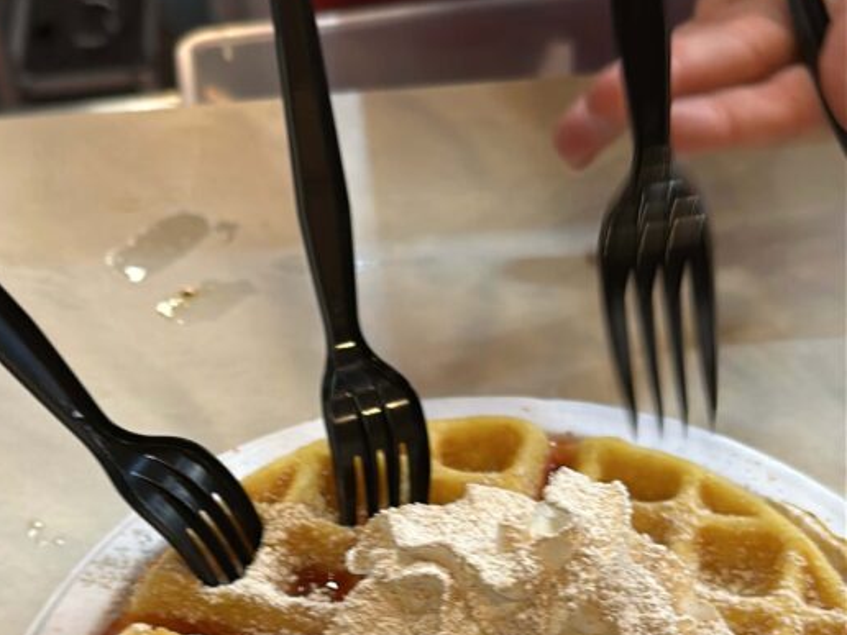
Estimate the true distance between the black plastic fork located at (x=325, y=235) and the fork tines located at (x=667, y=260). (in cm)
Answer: Approximately 8.3 centimetres.
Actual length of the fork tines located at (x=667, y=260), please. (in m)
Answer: Approximately 0.057 metres.
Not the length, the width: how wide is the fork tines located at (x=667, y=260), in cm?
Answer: Approximately 2.7 centimetres.
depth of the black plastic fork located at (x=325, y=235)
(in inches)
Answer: Approximately 18.4 inches.
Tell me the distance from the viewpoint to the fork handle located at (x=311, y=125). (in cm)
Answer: Approximately 45.8 centimetres.
